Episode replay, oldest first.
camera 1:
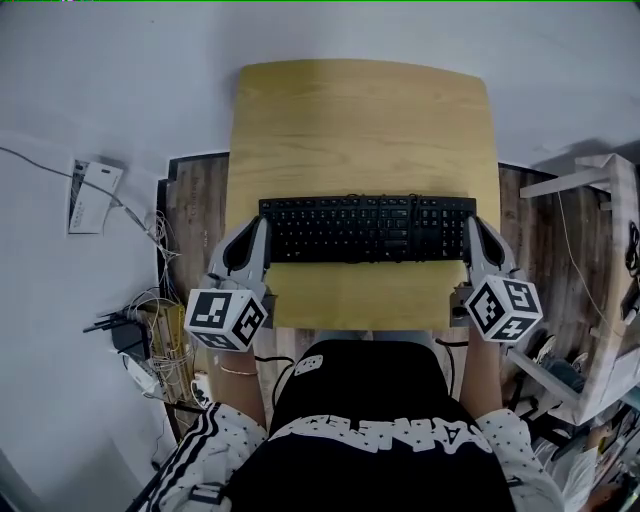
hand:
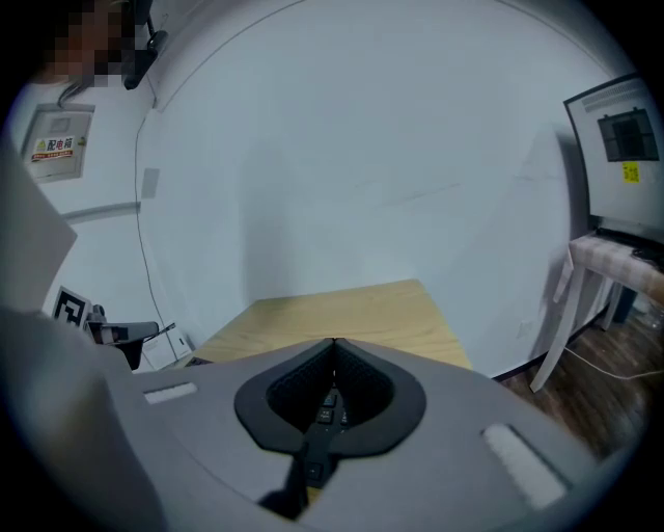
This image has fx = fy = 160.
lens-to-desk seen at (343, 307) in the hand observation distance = 15.6 inches.
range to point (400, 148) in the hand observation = 13.2 inches.
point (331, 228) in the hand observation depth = 17.2 inches.
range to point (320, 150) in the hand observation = 14.9 inches.
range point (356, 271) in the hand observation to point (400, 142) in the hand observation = 14.9 inches.
